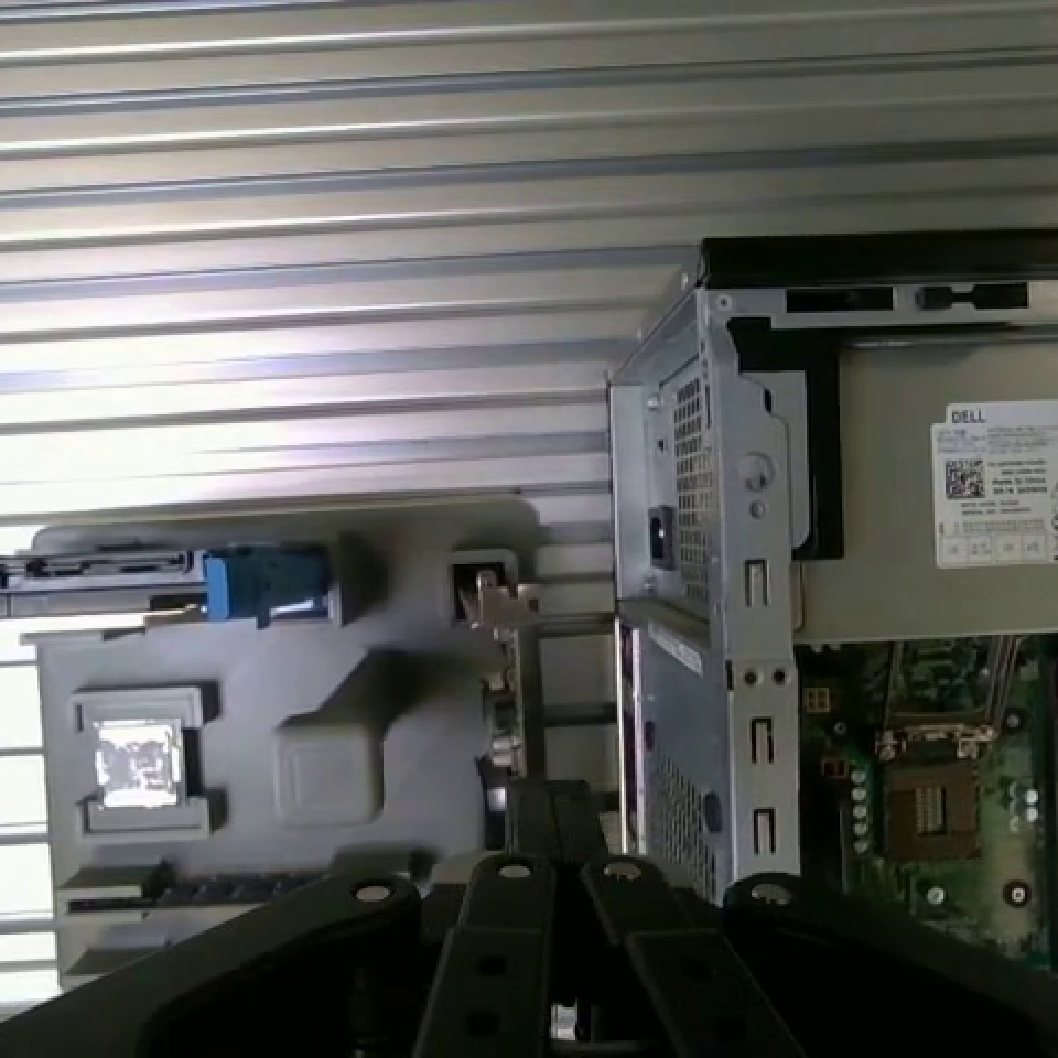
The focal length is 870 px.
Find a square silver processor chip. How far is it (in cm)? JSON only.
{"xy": [137, 750], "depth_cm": 36.1}
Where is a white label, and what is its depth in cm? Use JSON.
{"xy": [1043, 483], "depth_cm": 22.4}
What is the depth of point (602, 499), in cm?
37.9
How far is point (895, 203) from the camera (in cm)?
37.8
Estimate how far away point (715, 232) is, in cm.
37.7
